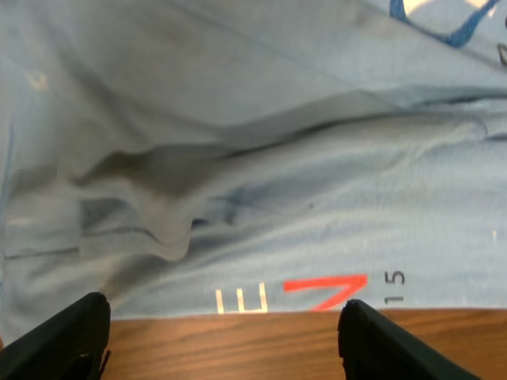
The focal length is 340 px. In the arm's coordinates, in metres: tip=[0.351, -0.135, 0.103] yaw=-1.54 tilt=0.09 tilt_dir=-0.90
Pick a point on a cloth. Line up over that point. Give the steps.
Cloth: pixel (245, 156)
Going straight down, the gripper lands at: (213, 183)
Error right in the image ≈ 0.017 m
Error up in the image ≈ 0.013 m
Image right, in the arm's axes = (cos(yaw), sin(yaw)) = (cos(-1.54), sin(-1.54)) = (0.031, -1.000)
Image up, in the arm's axes = (-sin(yaw), cos(yaw)) = (1.000, 0.031)
Move = error right * image right + error up * image up = 0.017 * (0.031, -1.000) + 0.013 * (1.000, 0.031) = (0.014, -0.017) m
Goal = tip + move = (0.351, -0.135) + (0.014, -0.017) = (0.365, -0.152) m
Distance to move = sqrt(0.014^2 + (-0.017)^2) = 0.022 m
Lined up already (within 0.02 m)? 0.022 >= 0.02, so no
